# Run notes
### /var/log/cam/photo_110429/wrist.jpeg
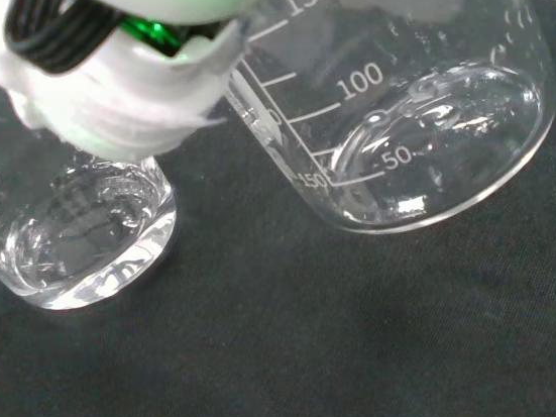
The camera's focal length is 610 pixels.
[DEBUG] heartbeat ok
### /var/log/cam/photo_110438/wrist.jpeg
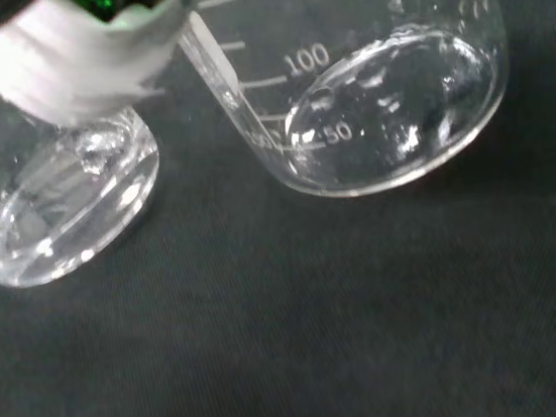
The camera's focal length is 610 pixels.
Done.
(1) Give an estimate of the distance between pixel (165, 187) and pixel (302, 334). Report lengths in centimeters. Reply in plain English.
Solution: Approximately 7.4 centimeters.
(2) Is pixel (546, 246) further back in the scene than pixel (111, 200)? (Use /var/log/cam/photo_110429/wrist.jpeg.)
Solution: no
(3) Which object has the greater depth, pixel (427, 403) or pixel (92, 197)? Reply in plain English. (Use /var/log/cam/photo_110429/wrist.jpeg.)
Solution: Pixel (92, 197), I'd say.
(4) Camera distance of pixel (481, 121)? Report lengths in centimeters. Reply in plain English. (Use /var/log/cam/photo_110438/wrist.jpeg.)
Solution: It's about 13.5 centimeters away.
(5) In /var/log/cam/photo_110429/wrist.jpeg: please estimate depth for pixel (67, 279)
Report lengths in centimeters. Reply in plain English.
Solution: Estimated at 20.8 centimeters.
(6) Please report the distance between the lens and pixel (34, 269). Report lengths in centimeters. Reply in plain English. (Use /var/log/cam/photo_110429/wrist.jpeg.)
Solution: Estimated at 21.0 centimeters.
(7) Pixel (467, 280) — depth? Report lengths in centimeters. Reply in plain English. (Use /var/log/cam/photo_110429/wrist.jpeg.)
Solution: Pixel (467, 280) sits about 17.1 centimeters away.
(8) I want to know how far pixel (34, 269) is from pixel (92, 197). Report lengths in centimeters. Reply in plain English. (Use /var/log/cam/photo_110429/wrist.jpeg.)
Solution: Somewhere around 3.2 centimeters.
